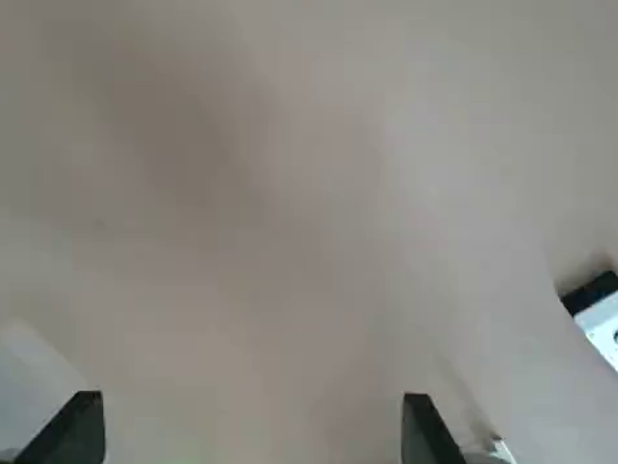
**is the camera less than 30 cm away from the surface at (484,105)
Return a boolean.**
False

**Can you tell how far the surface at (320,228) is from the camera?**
The surface at (320,228) lies at roughly 58.1 cm from the camera.

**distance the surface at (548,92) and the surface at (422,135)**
distance from the surface at (548,92) to the surface at (422,135) is roughly 12.8 cm

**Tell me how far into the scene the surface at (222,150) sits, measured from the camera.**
In camera coordinates, the surface at (222,150) has a depth of 52.6 cm.

